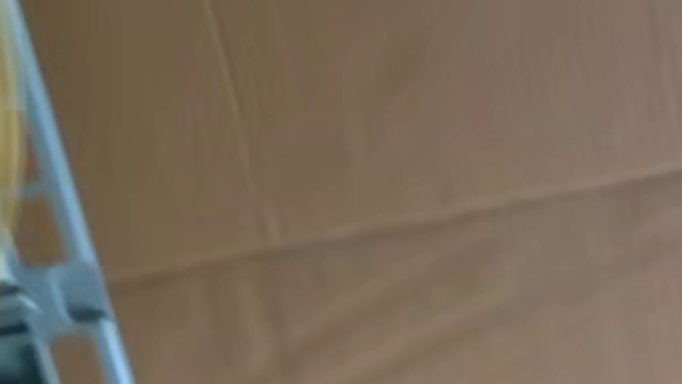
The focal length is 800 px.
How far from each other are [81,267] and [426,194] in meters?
0.183

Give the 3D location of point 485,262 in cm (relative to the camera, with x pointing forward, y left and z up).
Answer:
(43.9, -7.2, -3.8)

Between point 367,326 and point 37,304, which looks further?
point 367,326

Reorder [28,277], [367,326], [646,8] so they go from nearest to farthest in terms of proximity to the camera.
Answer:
[28,277] → [646,8] → [367,326]

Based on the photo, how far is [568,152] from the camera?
0.428 m

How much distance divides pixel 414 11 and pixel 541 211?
120 mm

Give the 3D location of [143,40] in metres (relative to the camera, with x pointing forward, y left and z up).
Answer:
(0.427, 0.108, 0.083)

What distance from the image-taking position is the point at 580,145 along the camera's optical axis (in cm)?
42.7

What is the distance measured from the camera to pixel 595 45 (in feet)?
1.374

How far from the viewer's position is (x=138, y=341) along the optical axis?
0.458 m

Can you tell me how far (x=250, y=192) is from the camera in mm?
439

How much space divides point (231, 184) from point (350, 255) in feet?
0.249

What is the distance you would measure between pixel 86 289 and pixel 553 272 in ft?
0.784

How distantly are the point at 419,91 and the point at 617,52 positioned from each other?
3.62 inches

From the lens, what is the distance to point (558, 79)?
1.385 ft

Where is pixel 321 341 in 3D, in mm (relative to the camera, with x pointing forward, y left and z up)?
(452, 12, -84)

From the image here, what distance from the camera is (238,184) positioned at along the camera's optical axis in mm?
439

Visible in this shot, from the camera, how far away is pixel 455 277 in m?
0.441

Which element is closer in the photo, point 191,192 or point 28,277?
point 28,277

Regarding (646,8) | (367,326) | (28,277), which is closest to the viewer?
(28,277)

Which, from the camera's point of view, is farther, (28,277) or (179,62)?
(179,62)

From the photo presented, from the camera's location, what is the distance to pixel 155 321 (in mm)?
455

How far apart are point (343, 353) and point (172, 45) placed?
7.69 inches
